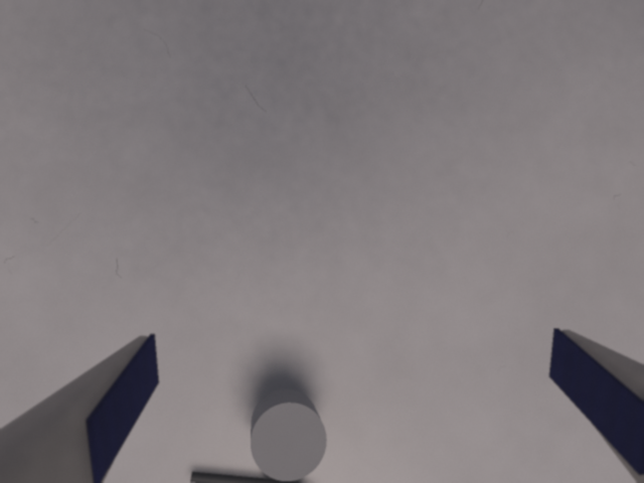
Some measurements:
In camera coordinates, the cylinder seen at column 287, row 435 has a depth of 24.3 cm.
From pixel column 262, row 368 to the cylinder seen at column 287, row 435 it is 4.4 cm.
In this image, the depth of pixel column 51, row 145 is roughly 27.3 cm.
